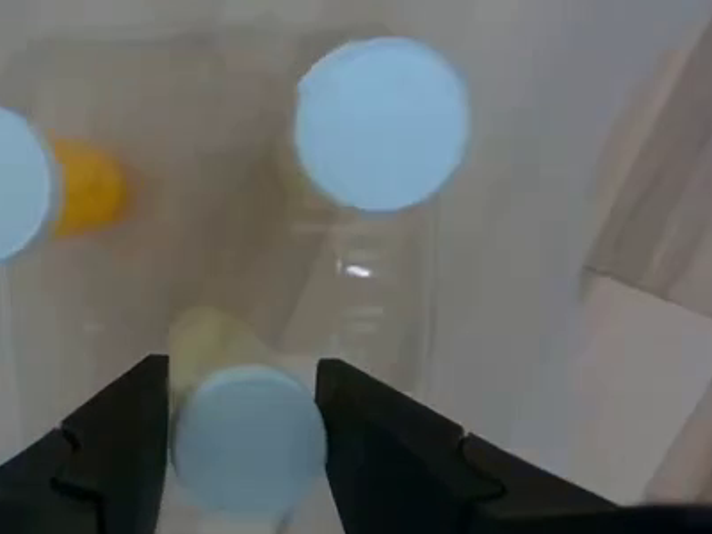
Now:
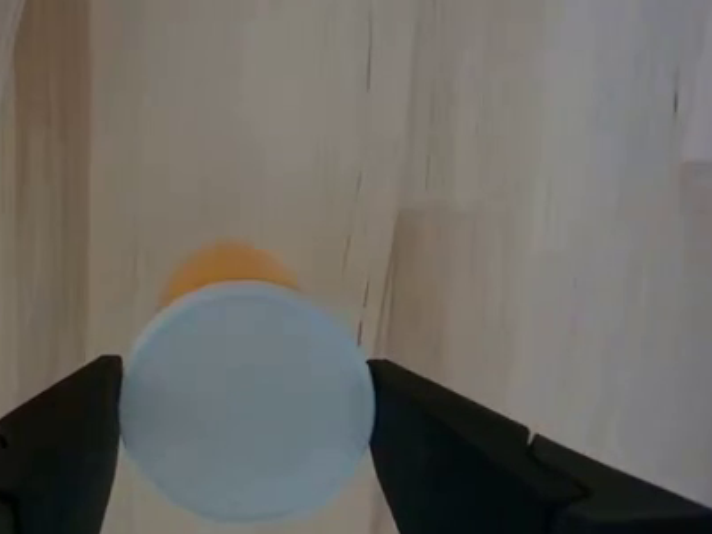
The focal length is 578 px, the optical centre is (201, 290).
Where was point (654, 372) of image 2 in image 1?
out of view
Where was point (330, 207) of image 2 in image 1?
out of view
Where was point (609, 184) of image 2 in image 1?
out of view
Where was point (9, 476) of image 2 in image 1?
on the gripper
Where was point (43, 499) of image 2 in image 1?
on the gripper
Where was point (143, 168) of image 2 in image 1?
out of view
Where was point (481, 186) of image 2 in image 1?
out of view
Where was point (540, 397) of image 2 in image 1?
out of view
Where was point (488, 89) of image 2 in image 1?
out of view
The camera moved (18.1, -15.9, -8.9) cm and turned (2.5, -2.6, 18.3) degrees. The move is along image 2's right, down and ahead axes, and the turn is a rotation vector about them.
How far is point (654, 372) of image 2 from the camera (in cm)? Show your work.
Match in image 1: out of view, so can't triangulate
Depth by eye ≈ 21.2 cm
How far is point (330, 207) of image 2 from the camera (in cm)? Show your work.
Match in image 1: out of view, so can't triangulate
Depth by eye ≈ 21.0 cm
